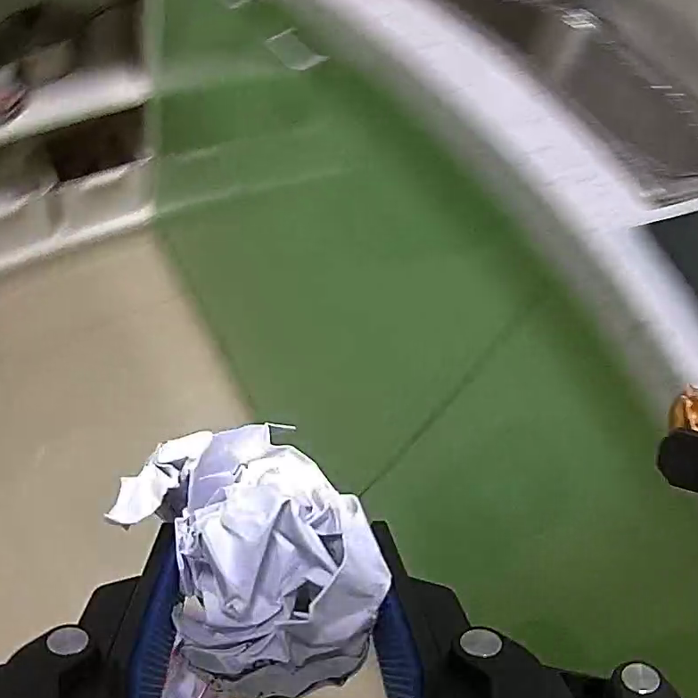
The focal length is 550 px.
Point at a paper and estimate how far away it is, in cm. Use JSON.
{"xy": [281, 565], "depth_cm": 9.3}
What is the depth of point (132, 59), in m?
0.949
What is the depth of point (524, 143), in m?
0.283
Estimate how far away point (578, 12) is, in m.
0.493
